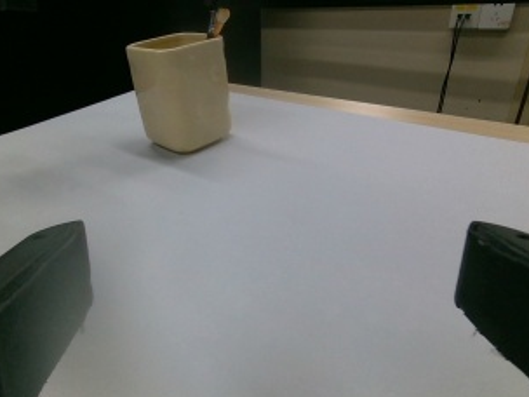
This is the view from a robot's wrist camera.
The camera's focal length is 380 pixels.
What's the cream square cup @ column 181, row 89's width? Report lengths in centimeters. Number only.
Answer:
9.5
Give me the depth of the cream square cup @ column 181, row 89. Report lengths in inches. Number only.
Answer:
14.8
